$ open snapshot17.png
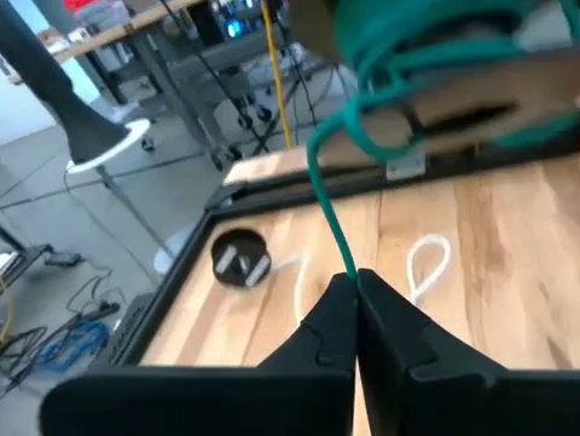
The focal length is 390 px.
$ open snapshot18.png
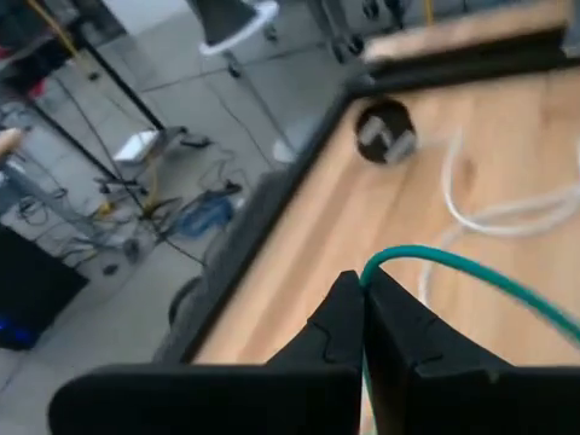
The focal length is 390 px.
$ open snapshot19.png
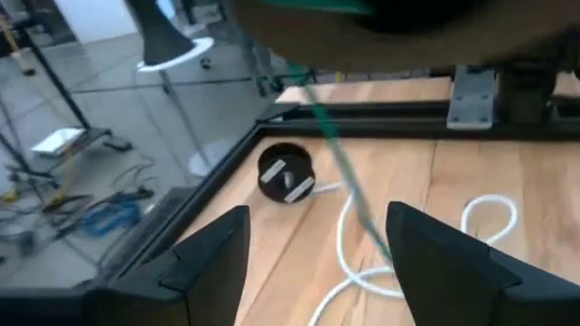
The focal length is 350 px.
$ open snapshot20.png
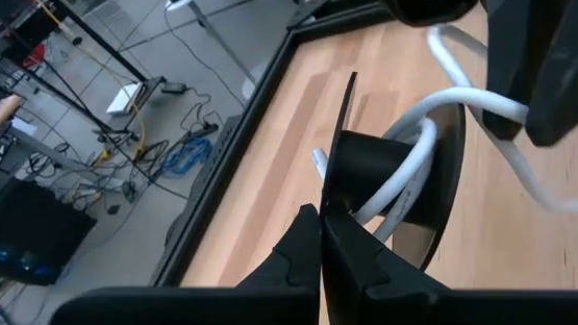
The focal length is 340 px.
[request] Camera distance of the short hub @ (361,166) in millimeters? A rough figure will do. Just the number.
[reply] 112
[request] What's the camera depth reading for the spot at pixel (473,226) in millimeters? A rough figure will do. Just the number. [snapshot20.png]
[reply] 234
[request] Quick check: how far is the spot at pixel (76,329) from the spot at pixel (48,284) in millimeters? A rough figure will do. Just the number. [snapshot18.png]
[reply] 321
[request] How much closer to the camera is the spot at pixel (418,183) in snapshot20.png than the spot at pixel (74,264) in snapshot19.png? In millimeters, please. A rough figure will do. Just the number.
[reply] 1522
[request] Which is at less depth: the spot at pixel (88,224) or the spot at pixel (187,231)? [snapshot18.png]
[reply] spot at pixel (187,231)
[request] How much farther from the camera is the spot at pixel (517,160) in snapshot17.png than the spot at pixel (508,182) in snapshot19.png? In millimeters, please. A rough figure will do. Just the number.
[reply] 77
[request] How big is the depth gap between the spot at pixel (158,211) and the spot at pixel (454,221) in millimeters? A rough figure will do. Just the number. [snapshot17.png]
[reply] 2144
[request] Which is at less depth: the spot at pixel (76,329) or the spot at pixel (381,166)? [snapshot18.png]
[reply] spot at pixel (381,166)
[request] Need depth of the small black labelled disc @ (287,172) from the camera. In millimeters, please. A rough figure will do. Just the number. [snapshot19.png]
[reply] 404
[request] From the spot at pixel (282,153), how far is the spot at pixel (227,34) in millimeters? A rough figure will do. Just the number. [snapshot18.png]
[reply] 661
